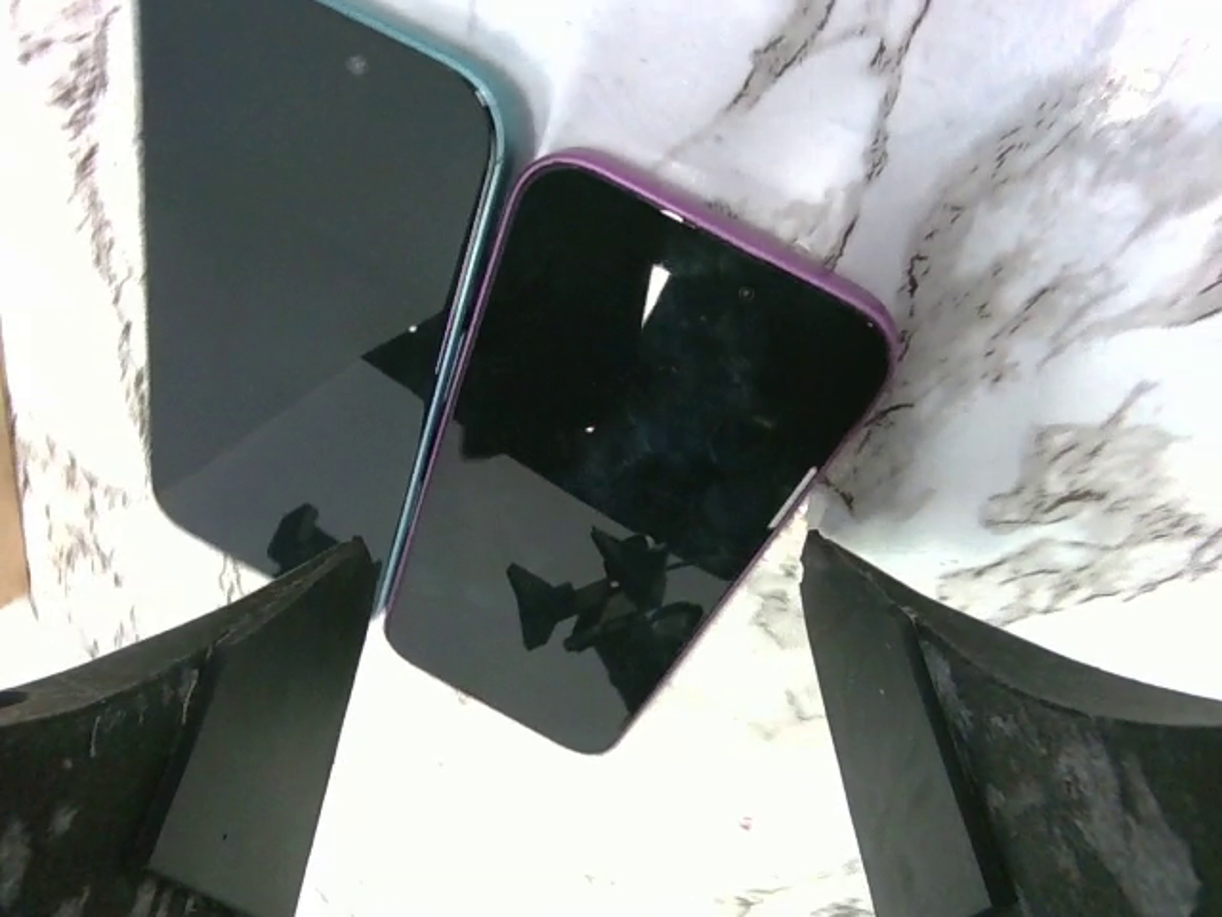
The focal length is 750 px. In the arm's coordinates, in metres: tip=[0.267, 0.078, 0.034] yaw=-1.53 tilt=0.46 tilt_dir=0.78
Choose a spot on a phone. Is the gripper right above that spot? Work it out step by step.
Phone: at (650, 461)
Spot straight below the gripper: (606, 525)
Offset right in the picture ≈ 0.009 m
Offset up in the picture ≈ 0.018 m
Picture right, in the arm's axes = (cos(yaw), sin(yaw)) = (cos(-1.53), sin(-1.53)) = (0.041, -0.999)
Picture up, in the arm's axes = (-sin(yaw), cos(yaw)) = (0.999, 0.041)
Move = offset right × picture right + offset up × picture up = 0.009 × (0.041, -0.999) + 0.018 × (0.999, 0.041) = (0.018, -0.008) m
Target = tip + move = (0.267, 0.078) + (0.018, -0.008) = (0.285, 0.070) m
Length of the move = √(0.018² + (-0.008)²) = 0.01970 m
Lined up (within 0.02 m)? 0.01970 < 0.02, so yes
